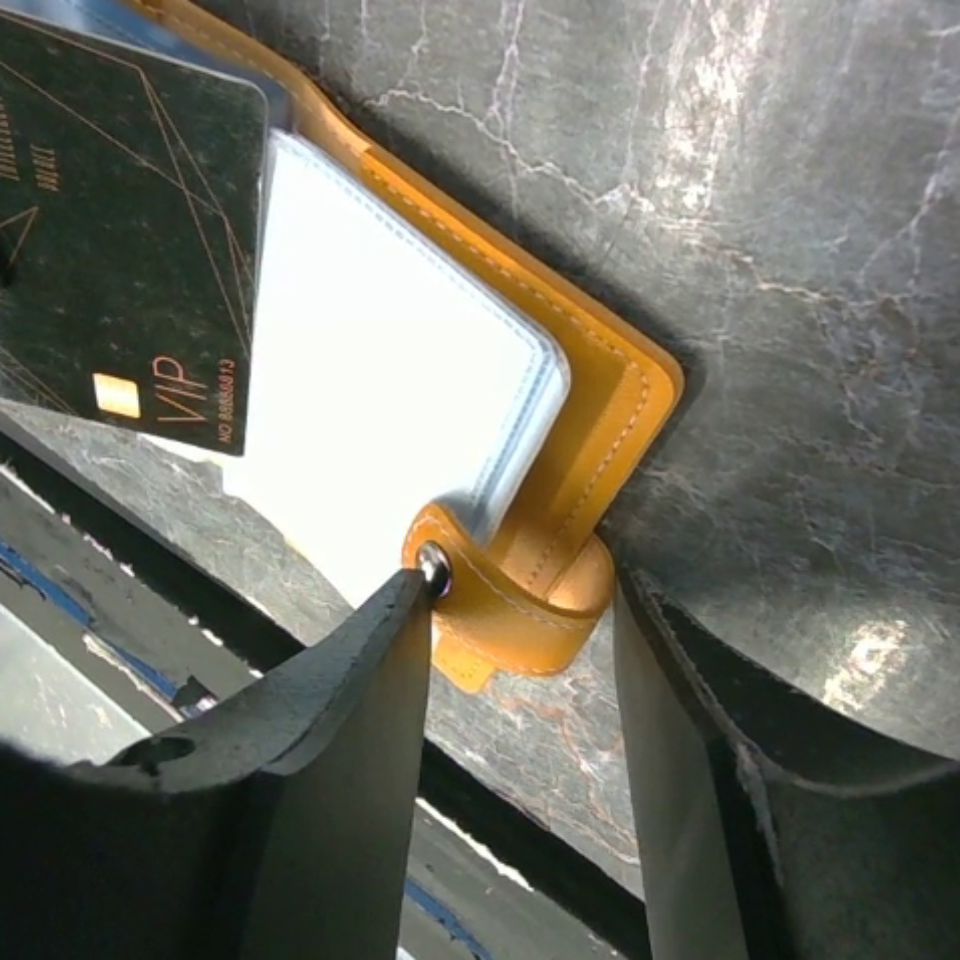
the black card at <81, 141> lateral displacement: Left: 2.7 inches.
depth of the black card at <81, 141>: 5.3 inches.
